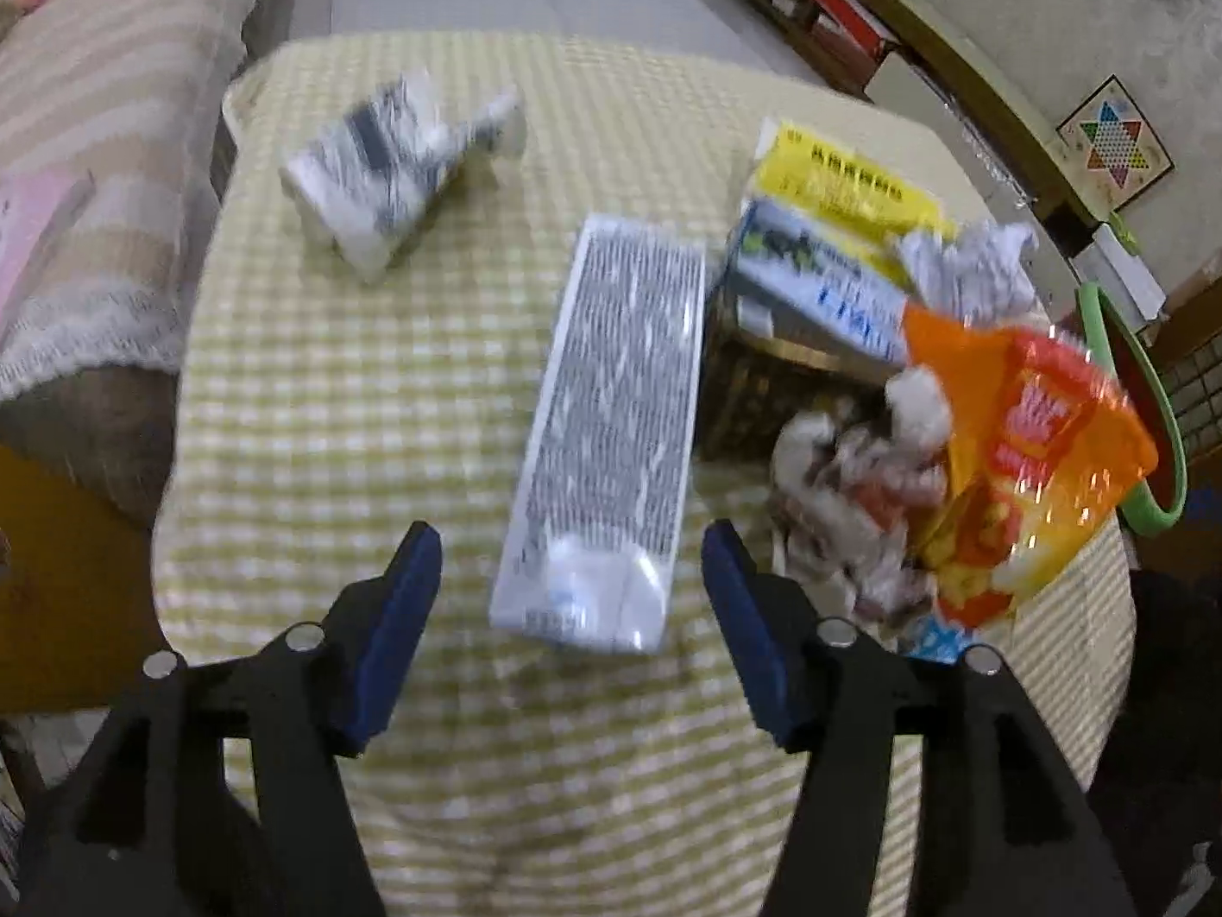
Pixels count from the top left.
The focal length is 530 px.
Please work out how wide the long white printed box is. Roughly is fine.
About 4 cm.
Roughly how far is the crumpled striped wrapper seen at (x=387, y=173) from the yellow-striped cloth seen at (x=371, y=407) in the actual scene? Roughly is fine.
About 8 cm.
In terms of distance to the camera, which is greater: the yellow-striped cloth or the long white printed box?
The yellow-striped cloth.
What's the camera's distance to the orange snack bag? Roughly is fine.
About 12 cm.
